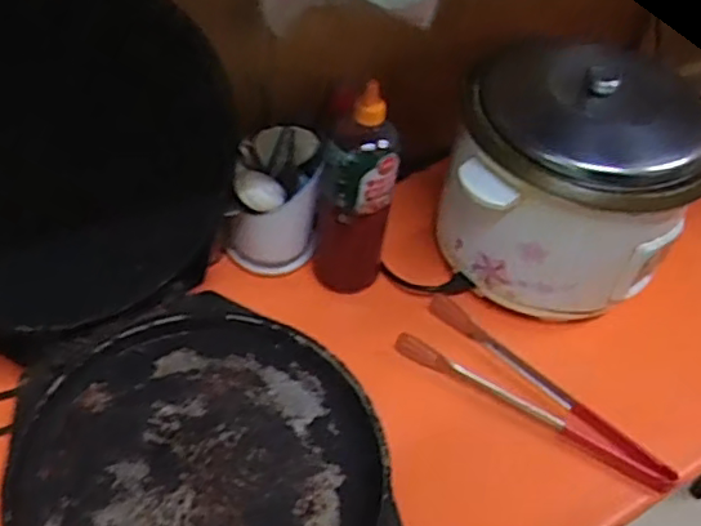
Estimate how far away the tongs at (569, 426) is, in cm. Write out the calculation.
Opposite edges: (429, 310), (678, 478)
Actual size ≈ 35.4 cm
Size in pixels = √((678 - 429)² + (478 - 310)²) = 300 px
Focal length ≈ 720 px
Depth = focal length · actual size / size in pixels = 720 · 35.4 / 300 = 85.0 cm
